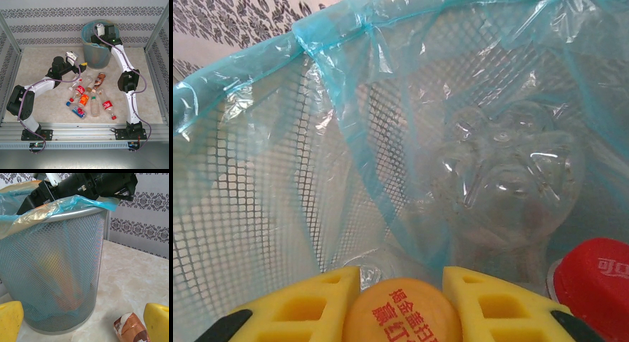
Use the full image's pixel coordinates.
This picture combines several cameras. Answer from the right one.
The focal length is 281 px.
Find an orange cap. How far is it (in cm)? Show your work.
Location: (401, 313)
Edges: (350, 309), (454, 309)
Size in pixels = 454 - 350 = 104 px
True size ≈ 2.5 cm
Distance from the camera = focal length × true size / size in pixels = 281 × 2.5 / 104 = 6.8 cm
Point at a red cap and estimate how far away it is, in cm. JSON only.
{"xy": [594, 285], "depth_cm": 7.7}
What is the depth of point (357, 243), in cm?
16.3
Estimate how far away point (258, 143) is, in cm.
10.3
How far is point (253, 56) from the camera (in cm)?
9.4
